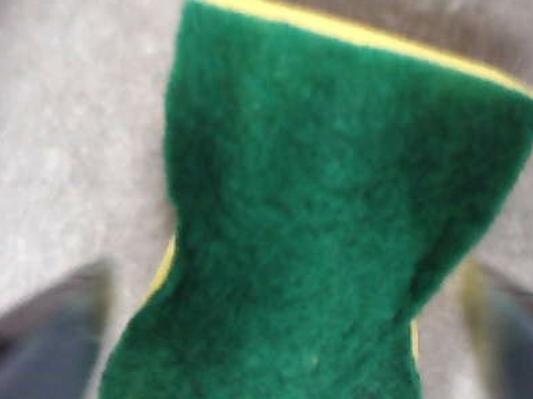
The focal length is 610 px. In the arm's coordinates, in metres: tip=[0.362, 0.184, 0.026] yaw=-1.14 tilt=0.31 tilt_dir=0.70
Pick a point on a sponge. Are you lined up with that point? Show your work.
Sponge: pixel (318, 237)
Spot straight below the gripper: (287, 271)
Offset right in the picture ≈ 0.007 m
Offset up in the picture ≈ 0.012 m
Picture right, in the arm's axes = (cos(yaw), sin(yaw)) = (cos(-1.14), sin(-1.14)) = (0.418, -0.909)
Picture up, in the arm's axes = (-sin(yaw), cos(yaw)) = (0.909, 0.418)
Move = offset right · picture right + offset up · picture up = 0.007 · (0.418, -0.909) + 0.012 · (0.909, 0.418) = (0.014, -0.001) m
Goal = tip + move = (0.362, 0.184) + (0.014, -0.001) = (0.376, 0.183) m
Distance to move = √(0.014² + (-0.001)²) = 0.014 m
Lined up (within 0.02 m)? 0.014 < 0.02, so yes
